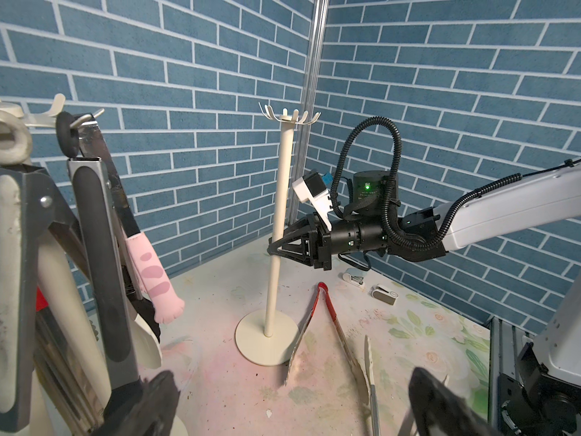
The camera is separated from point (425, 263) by 763 millimetres.
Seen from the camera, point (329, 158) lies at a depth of 883 millimetres.
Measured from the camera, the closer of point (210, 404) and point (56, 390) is point (56, 390).
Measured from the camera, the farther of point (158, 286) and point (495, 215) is point (495, 215).
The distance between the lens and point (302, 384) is 434 millimetres.
